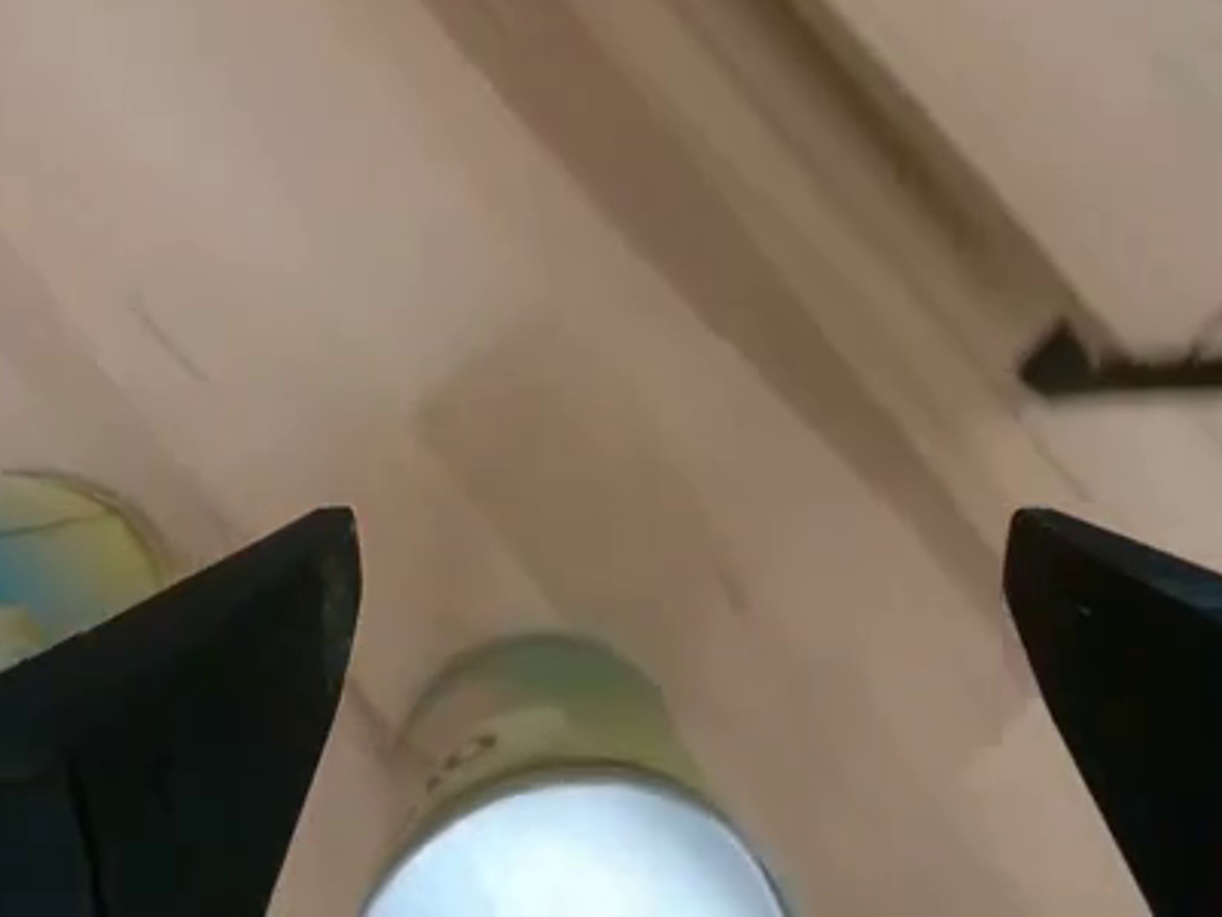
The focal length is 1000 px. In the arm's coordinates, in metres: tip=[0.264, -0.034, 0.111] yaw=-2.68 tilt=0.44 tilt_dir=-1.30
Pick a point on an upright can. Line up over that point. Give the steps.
Upright can: pixel (574, 827)
Spot straight below the gripper: (606, 490)
Error right in the picture ≈ -0.013 m
Error up in the picture ≈ -0.036 m
Picture right, in the arm's axes = (cos(yaw), sin(yaw)) = (cos(-2.68), sin(-2.68)) = (-0.895, -0.445)
Picture up, in the arm's axes = (-sin(yaw), cos(yaw)) = (0.445, -0.895)
Move = error right × picture right + error up × picture up = -0.013 × (-0.895, -0.445) + (-0.036) × (0.445, -0.895) = (-0.004, 0.038) m
New position = tip + move = (0.264, -0.034) + (-0.004, 0.038) = (0.260, 0.004) m
Distance to move = √((-0.004)² + 0.038²) = 0.038 m
Lined up before the move (within 0.02 m)? 0.038 ≥ 0.02, so no
